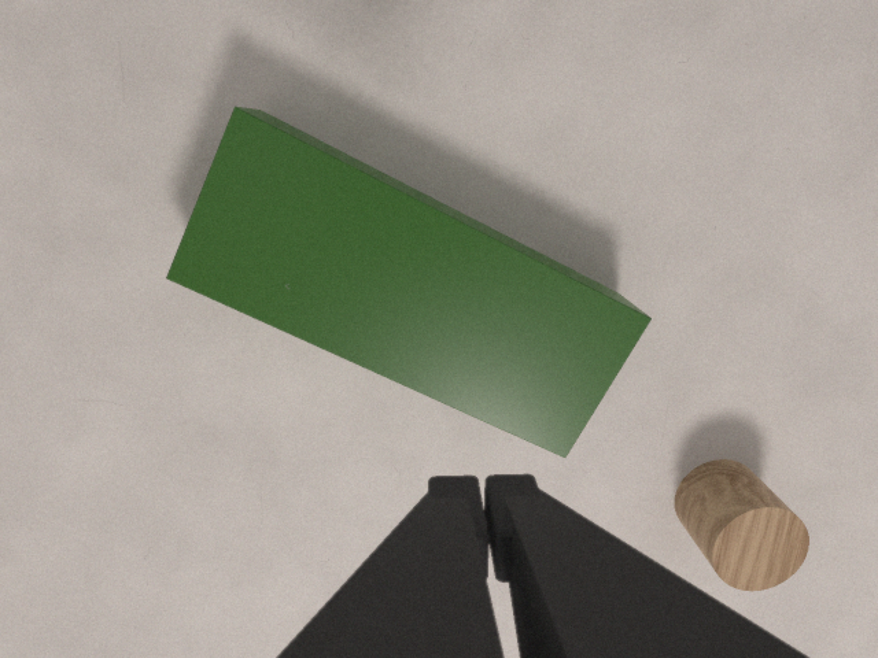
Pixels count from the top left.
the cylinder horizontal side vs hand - right
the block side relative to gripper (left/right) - left
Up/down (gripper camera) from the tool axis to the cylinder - down
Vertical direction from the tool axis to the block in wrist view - up
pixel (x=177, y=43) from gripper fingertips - 166 millimeters
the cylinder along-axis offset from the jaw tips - 88 millimeters
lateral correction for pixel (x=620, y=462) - right: 66 millimeters
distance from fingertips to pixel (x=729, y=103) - 165 millimeters
